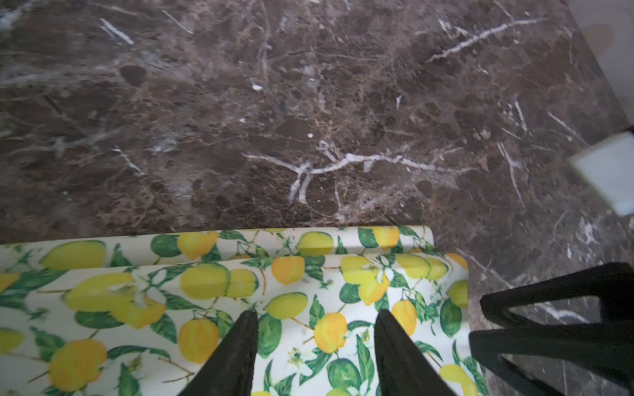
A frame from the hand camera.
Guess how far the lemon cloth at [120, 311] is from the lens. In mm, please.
about 108 millimeters
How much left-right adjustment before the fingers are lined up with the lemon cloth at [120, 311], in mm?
94 millimeters to the left
